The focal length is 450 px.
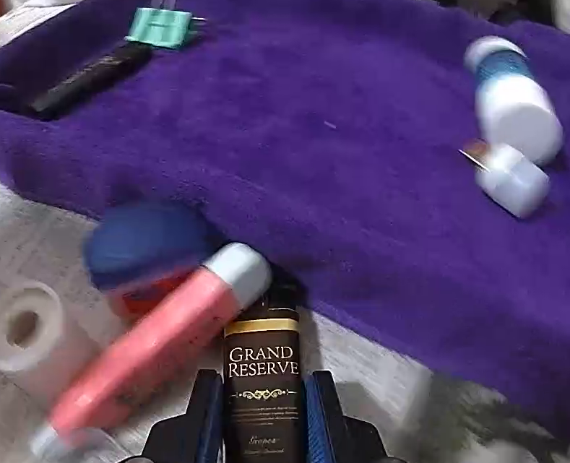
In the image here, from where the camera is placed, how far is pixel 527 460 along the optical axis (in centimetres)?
10.8

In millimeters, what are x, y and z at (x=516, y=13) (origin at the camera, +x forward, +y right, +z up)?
(307, 195, 188)

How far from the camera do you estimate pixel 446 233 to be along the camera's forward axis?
0.16m

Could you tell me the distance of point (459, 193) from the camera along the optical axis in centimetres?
17.6

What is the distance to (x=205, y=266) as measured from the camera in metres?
0.12

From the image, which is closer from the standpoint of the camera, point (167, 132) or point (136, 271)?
point (136, 271)

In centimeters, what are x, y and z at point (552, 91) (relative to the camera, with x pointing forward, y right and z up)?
(22.0, 15.8, 8.6)

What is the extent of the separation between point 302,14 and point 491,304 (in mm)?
239

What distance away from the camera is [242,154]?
189mm

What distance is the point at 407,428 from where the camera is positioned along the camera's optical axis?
0.386 feet

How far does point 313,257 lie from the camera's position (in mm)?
122

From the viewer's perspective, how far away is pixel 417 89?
0.752 feet

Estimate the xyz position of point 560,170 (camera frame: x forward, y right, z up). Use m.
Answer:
(0.191, 0.138, 0.033)

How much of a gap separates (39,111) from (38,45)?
0.07 meters

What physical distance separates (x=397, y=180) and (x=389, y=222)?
0.079 ft

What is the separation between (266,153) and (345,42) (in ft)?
0.40

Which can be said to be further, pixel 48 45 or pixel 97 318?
pixel 48 45

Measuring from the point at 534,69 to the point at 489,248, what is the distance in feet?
0.47

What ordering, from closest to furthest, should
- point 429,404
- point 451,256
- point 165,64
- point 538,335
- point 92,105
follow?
point 538,335 < point 429,404 < point 451,256 < point 92,105 < point 165,64

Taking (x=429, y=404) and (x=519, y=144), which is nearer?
(x=429, y=404)

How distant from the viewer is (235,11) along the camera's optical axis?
0.29 meters

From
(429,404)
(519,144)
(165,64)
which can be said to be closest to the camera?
(429,404)

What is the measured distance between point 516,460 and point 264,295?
0.10m
